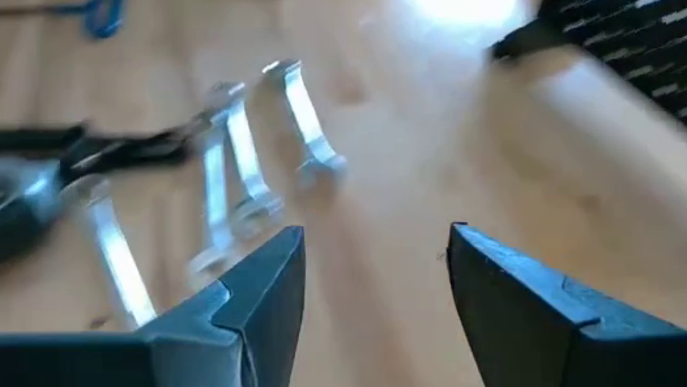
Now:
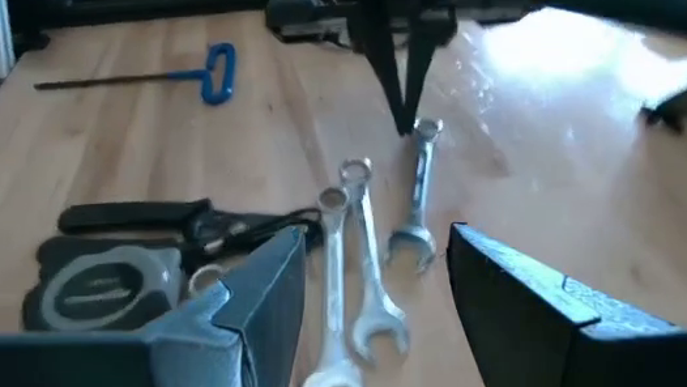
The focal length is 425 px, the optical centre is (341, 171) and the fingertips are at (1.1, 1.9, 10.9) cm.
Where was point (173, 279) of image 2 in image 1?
[46, 186]
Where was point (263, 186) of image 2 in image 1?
[141, 111]
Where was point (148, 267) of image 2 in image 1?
[20, 176]
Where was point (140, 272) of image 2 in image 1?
[13, 182]
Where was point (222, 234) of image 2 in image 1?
[100, 151]
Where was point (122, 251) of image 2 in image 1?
out of view
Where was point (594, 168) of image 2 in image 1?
[442, 98]
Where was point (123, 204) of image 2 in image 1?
[0, 128]
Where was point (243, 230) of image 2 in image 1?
[121, 147]
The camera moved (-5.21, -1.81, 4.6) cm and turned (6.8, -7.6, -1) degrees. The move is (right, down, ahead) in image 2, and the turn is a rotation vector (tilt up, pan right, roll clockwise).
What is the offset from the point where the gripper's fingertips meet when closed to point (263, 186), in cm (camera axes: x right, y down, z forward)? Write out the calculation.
In image 1: (141, 111)
Lens distortion: small
Without the rotation = (141, 111) rotated by (-6.8, 7.6, 1) degrees = (208, 161)
Shift in x = 208 − 263 = -55 px
Pixels from centre = 208 − 341 = -133 px
Depth = (focal length × move right − pixels from centre × move ahead) ÷ shift = (425 × (-5.21) − (-133) × 4.6) ÷ (-55) = (-2214.25 − (-611.8)) ÷ (-55) = -1602.45 ÷ (-55) = 29.1 cm
Right of the camera = (x − centre x) × depth ÷ focal length = (263 − 341) × 29.1 ÷ 425 = -5.3 cm
Down from the camera = (y − centre y) × depth ÷ focal length = (186 − 171) × 29.1 ÷ 425 = 1.0 cm
Offset = (right, down, depth) − fingertips = (-5.3, 1.0, 29.1) − (1.1, 1.9, 10.9) = (-6.4, -0.9, 18.2) cm
Between the fingers? no
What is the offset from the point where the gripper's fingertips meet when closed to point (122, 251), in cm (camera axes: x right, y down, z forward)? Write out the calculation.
In image 1: out of view, so can't triangulate
Estimated depth ≈ 21.5 cm
Right of the camera = (x − centre x) × depth ÷ focal length = (122 − 341) × 21.5 ÷ 425 = -11.1 cm
Down from the camera = (y − centre y) × depth ÷ focal length = (251 − 171) × 21.5 ÷ 425 = 4.0 cm
Offset = (right, down, depth) − fingertips = (-11.1, 4.0, 21.5) − (1.1, 1.9, 10.9) = (-12.2, 2.1, 10.6) cm
Between the fingers? no
